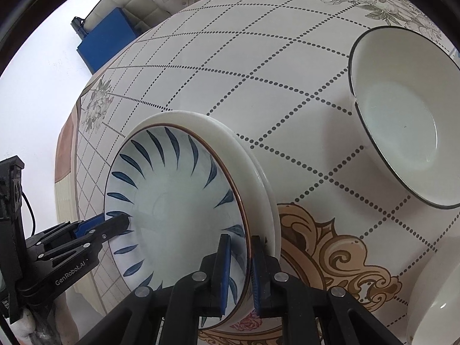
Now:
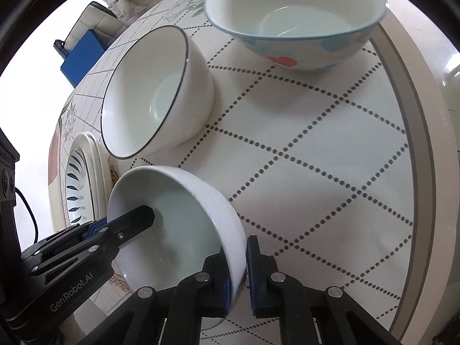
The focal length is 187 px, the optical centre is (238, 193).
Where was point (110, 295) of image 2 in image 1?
hidden
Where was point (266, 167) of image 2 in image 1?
[459, 212]
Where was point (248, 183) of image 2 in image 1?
[450, 225]
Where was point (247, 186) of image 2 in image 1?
[449, 227]
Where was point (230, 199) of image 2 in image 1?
[436, 239]
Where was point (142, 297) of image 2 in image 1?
on the gripper
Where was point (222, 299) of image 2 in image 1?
on the gripper
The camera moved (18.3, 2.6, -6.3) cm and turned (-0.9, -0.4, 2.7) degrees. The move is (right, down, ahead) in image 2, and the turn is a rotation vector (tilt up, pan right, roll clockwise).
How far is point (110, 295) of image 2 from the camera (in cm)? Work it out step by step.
Same point in image 1: hidden, so can't triangulate
Depth by eye ≈ 29.8 cm
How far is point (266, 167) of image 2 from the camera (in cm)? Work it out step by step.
Same point in image 1: (459, 212)
Lens distortion: too large to triangulate
Depth by eye ≈ 13.3 cm
